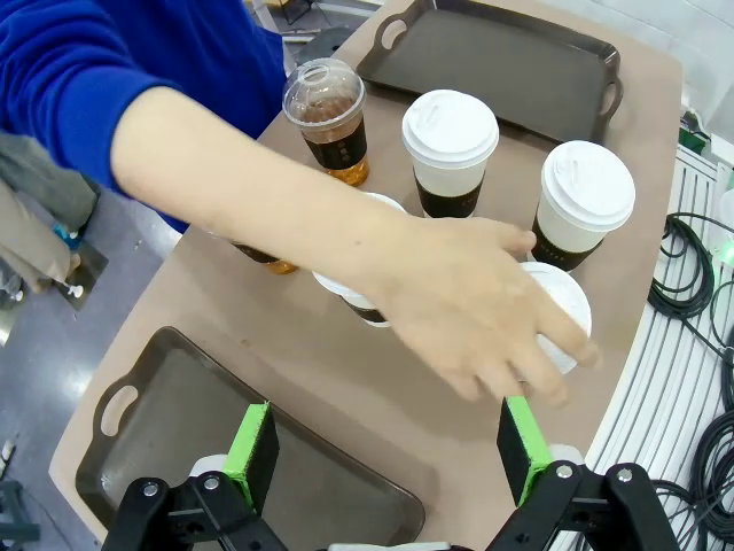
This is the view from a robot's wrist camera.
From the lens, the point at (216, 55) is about 0.52 metres away.
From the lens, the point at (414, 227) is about 0.26 metres away.
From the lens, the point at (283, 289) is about 0.51 metres away.
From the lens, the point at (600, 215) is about 0.30 metres away.
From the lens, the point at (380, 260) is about 0.26 metres away.
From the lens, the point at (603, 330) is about 0.43 metres away.
